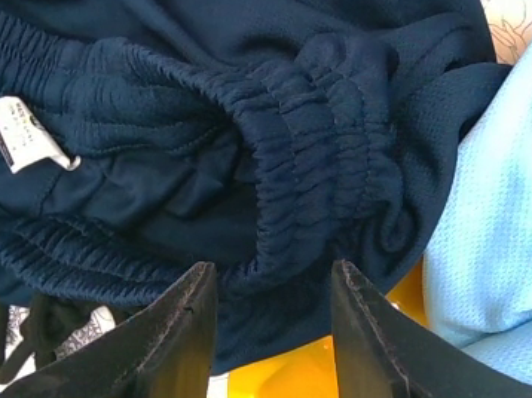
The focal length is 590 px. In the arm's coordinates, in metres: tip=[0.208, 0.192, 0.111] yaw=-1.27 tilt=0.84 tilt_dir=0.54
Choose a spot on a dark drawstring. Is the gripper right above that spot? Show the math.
Dark drawstring: at (55, 320)
Spot straight below the gripper: (285, 268)
Error right in the image ≈ -0.125 m
Error up in the image ≈ -0.041 m
Image right, in the arm's axes = (cos(yaw), sin(yaw)) = (cos(-1.27), sin(-1.27)) = (0.296, -0.955)
Image up, in the arm's axes = (-sin(yaw), cos(yaw)) = (0.955, 0.296)
Move = error right × image right + error up × image up = -0.125 × (0.296, -0.955) + (-0.041) × (0.955, 0.296) = (-0.076, 0.107) m
Goal = tip + move = (0.208, 0.192) + (-0.076, 0.107) = (0.132, 0.299) m
Length of the move = √((-0.076)² + 0.107²) = 0.131 m
Lined up (within 0.02 m)? 0.131 ≥ 0.02, so no
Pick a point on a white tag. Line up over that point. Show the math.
White tag: at (26, 143)
Spot straight below the gripper: (285, 268)
Error right in the image ≈ -0.123 m
Error up in the image ≈ 0.037 m
Image right, in the arm's axes = (cos(yaw), sin(yaw)) = (cos(-1.27), sin(-1.27)) = (0.296, -0.955)
Image up, in the arm's axes = (-sin(yaw), cos(yaw)) = (0.955, 0.296)
Move = error right × image right + error up × image up = -0.123 × (0.296, -0.955) + 0.037 × (0.955, 0.296) = (-0.001, 0.128) m
Goal = tip + move = (0.208, 0.192) + (-0.001, 0.128) = (0.207, 0.320) m
Length of the move = √((-0.001)² + 0.128²) = 0.128 m
Already lined up (within 0.02 m)? 0.128 ≥ 0.02, so no
